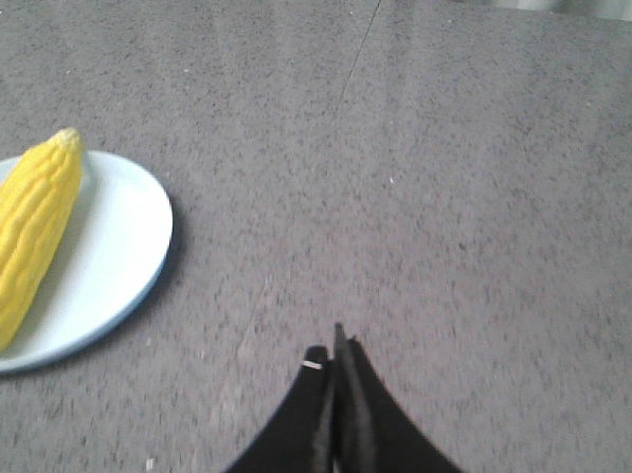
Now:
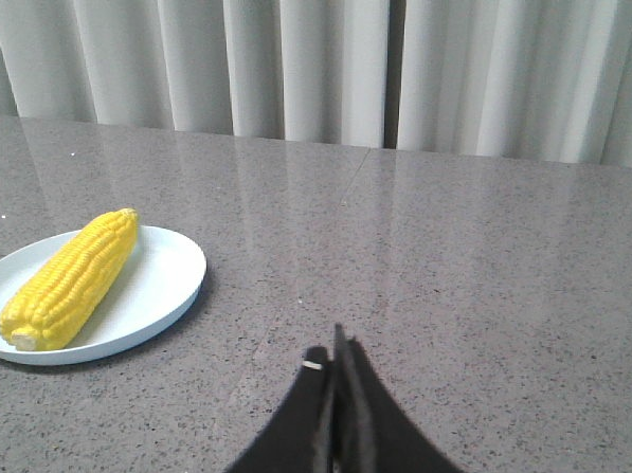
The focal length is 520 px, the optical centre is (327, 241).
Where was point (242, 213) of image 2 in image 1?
[220, 114]
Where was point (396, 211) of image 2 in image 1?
[413, 109]
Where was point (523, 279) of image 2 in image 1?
[569, 226]
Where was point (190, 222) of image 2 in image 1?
[152, 132]
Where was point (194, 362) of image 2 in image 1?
[165, 362]
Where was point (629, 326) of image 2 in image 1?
out of view
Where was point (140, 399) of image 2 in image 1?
[103, 419]
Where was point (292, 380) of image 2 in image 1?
[285, 392]
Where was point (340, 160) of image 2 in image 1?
[342, 18]
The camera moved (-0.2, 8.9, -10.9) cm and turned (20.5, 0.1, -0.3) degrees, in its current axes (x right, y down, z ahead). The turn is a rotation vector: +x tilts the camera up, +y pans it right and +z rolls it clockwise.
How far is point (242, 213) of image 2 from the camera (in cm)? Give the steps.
Same point in image 1: (220, 114)
Lens distortion: small
With the camera's turn undone = (220, 114) rotated by (-20.5, -0.1, 0.3) degrees = (222, 302)
Disparity in y = 302 − 213 = 89 px
Pixels from centre = 302 − 241 = 61 px
Depth = (focal length × move down − pixels from centre × move ahead) ÷ disparity = (520 × 8.9 − 61 × (-10.9)) ÷ 89 = (4628 − (-664.9)) ÷ 89 = 5292.9 ÷ 89 = 59.5 cm
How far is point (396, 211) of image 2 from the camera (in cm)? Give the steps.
Same point in image 1: (413, 109)
Lens distortion: small
With the camera's turn undone = (413, 109) rotated by (-20.5, -0.1, 0.3) degrees = (410, 298)
Disparity in y = 298 − 211 = 87 px
Pixels from centre = 298 − 241 = 57 px
Depth = (focal length × move down − pixels from centre × move ahead) ÷ disparity = (520 × 8.9 − 57 × (-10.9)) ÷ 87 = (4628 − (-621.3)) ÷ 87 = 5249.3 ÷ 87 = 60.3 cm
